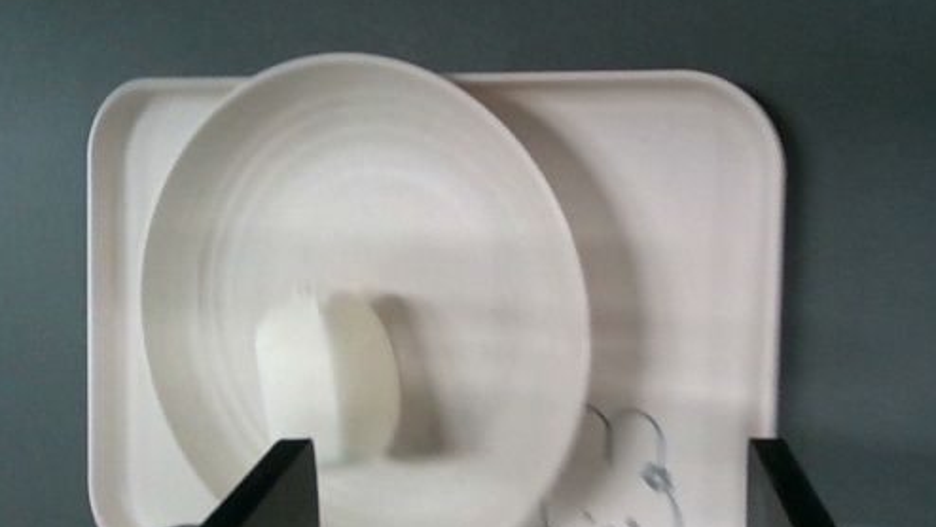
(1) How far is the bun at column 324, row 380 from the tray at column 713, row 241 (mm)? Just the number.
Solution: 169
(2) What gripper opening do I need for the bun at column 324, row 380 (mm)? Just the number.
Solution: 60
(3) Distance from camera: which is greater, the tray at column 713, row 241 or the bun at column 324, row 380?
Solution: bun
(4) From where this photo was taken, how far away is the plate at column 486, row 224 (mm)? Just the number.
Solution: 287
